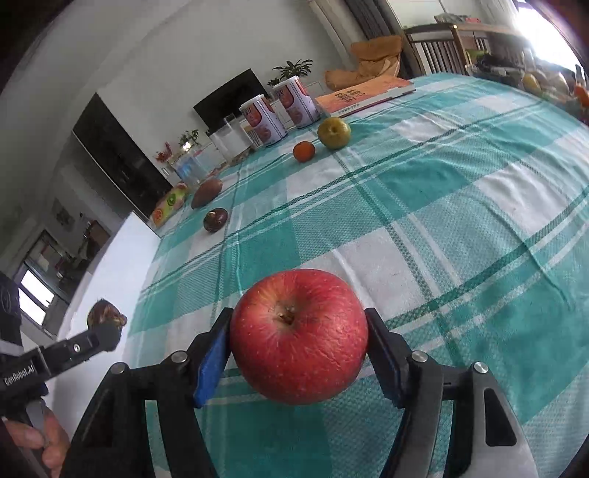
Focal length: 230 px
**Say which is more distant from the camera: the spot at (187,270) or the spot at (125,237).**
spot at (125,237)

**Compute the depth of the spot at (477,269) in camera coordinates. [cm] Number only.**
11.0

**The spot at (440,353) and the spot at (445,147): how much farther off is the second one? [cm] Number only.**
9.7

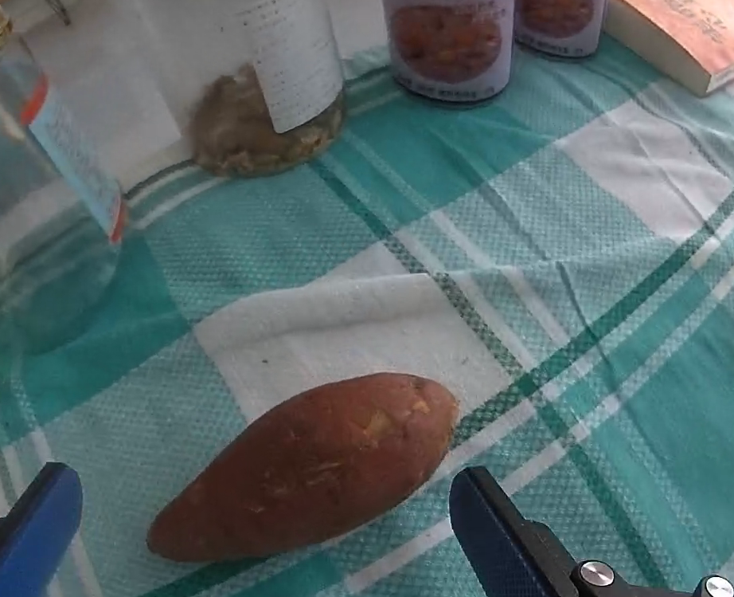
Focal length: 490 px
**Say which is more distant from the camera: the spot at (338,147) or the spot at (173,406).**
spot at (338,147)

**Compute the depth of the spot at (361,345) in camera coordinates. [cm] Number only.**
17.1

